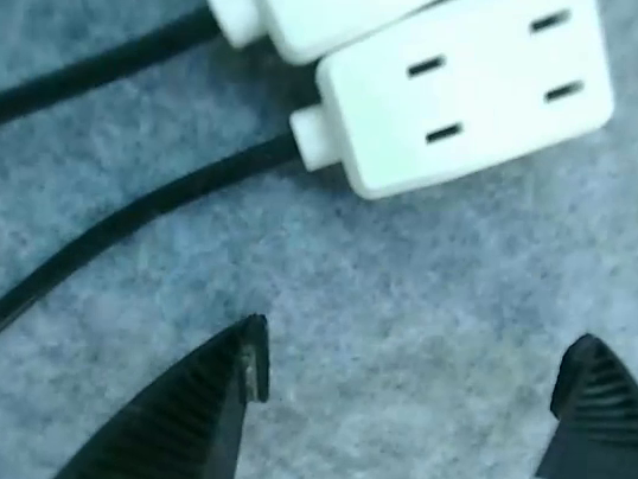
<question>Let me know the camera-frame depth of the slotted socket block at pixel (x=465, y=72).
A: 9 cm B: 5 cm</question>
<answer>A</answer>
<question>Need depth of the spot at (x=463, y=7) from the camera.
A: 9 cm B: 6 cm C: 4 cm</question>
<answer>A</answer>
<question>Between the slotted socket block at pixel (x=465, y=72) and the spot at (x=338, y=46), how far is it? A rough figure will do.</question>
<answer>2 cm</answer>
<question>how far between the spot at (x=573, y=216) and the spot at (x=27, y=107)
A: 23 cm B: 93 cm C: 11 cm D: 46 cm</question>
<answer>C</answer>
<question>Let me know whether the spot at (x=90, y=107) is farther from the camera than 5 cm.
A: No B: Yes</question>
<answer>B</answer>
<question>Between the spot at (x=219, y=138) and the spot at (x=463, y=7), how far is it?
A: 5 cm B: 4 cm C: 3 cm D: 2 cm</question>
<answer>A</answer>
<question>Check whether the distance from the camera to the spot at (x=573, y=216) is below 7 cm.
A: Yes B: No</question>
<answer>B</answer>
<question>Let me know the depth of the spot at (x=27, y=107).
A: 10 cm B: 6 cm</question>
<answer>A</answer>
